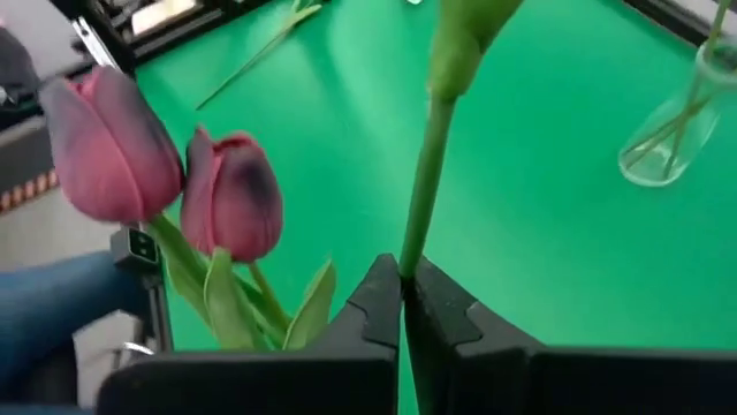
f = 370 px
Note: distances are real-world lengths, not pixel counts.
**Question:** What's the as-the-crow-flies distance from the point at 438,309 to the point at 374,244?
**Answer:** Approximately 35.9 cm

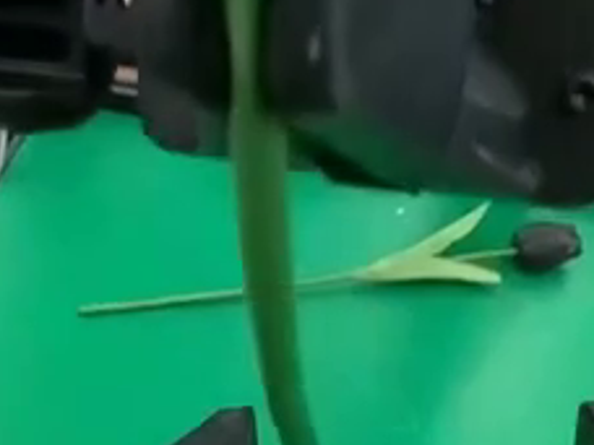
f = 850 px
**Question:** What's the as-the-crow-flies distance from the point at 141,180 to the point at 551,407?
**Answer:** Approximately 34.3 cm

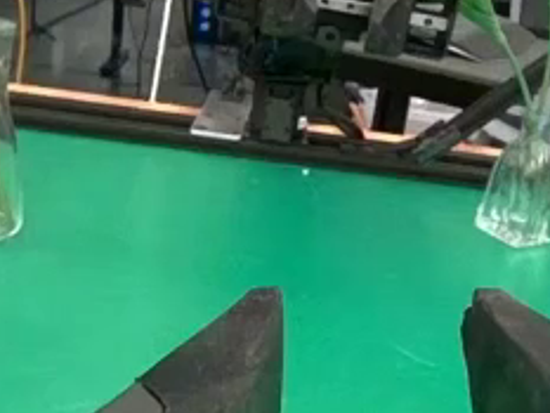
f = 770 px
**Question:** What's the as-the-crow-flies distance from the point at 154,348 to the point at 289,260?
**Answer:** Approximately 16.0 cm

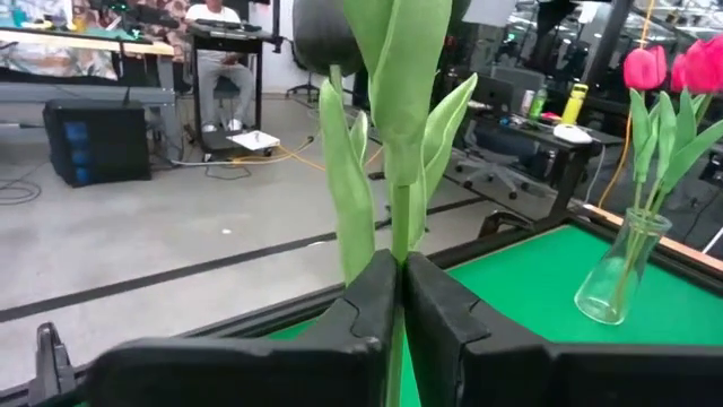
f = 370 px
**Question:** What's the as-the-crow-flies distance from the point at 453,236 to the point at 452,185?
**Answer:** Approximately 97.3 cm

